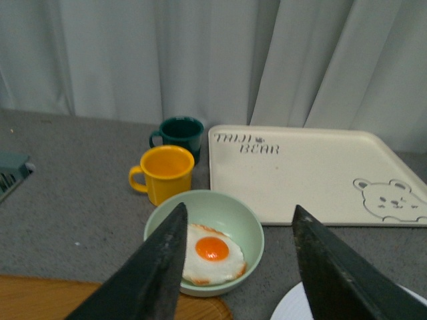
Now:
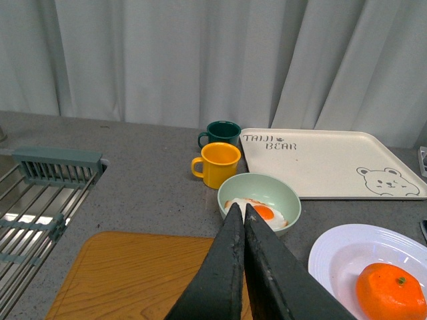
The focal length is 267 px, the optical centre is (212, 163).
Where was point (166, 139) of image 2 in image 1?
[118, 137]
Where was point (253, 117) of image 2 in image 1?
[228, 111]
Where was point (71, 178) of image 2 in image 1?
out of view
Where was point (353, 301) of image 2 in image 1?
out of view
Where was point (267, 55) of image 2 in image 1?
[241, 31]
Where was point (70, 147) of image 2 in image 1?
out of view
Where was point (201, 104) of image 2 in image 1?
[163, 94]
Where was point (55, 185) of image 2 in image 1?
out of view
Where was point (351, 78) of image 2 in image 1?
[350, 63]
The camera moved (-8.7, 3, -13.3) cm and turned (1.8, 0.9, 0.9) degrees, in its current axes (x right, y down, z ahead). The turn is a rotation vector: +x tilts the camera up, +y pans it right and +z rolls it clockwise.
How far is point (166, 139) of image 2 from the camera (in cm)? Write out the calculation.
Same point in image 1: (118, 137)
Lens distortion: small
With the camera's turn undone = (118, 137) rotated by (-1.8, -0.9, -0.9) degrees = (113, 147)
Disparity in x = 113 - 166 = -53 px
Pixels from centre = 113 - 212 = -99 px
Depth = (focal length · move right - pixels from centre · move ahead) / disparity = (267 · (-8.7) - (-99) · (-13.3)) / (-53) = (-2322.9 - 1316.7) / (-53) = -3639.6 / (-53) = 68.7 cm
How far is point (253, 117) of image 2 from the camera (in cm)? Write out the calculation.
Same point in image 1: (228, 111)
Lens distortion: small
With the camera's turn undone = (228, 111) rotated by (-1.8, -0.9, -0.9) degrees = (223, 119)
Disparity in x = 223 - 253 = -30 px
Pixels from centre = 223 - 212 = 11 px
Depth = (focal length · move right - pixels from centre · move ahead) / disparity = (267 · (-8.7) - 11 · (-13.3)) / (-30) = (-2322.9 - (-146.3)) / (-30) = -2176.6 / (-30) = 72.6 cm
